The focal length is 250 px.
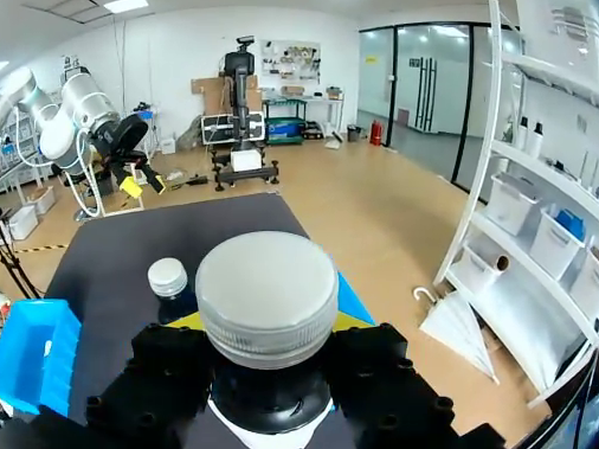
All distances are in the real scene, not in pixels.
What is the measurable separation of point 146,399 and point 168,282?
188 mm

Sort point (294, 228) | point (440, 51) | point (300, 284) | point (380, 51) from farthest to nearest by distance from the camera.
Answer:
point (380, 51), point (440, 51), point (294, 228), point (300, 284)

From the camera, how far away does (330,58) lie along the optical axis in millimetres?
4001

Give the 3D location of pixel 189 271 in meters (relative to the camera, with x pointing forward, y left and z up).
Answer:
(0.494, 0.232, -0.103)

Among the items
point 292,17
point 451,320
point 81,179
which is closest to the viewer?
point 451,320

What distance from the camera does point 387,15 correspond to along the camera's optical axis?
3.058 metres

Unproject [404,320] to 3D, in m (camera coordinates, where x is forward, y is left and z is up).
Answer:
(1.279, -0.608, -0.550)

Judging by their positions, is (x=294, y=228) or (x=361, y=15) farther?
(x=361, y=15)

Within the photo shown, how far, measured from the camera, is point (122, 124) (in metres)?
0.361

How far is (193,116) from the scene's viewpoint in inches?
145.08

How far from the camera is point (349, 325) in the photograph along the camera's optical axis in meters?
0.098

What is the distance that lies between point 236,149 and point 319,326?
2.746m

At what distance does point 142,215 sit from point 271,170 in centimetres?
206.2

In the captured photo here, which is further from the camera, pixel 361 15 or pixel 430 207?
pixel 361 15

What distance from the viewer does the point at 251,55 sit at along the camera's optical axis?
2.073m

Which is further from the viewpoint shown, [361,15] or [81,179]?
[361,15]

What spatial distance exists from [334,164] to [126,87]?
3592 millimetres

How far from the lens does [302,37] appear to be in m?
3.597

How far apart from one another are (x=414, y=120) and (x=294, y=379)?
4327 mm

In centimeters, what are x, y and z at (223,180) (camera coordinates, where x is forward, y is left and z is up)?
(248.1, 78.5, 45.3)

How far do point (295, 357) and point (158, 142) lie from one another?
4.384 m

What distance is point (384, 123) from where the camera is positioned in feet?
13.829

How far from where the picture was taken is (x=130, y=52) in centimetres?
262.0
